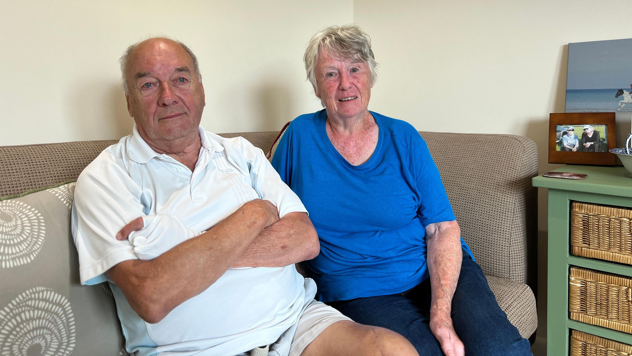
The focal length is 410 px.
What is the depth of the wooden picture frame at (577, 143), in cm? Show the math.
Endpoints: (548, 138), (615, 138)
True size ≈ 28.4 cm
Apparent size = 615 - 548 = 67 px
Distance from the camera = focal length * true size / apparent size = 410 * 28.4 / 67 = 173.8 cm
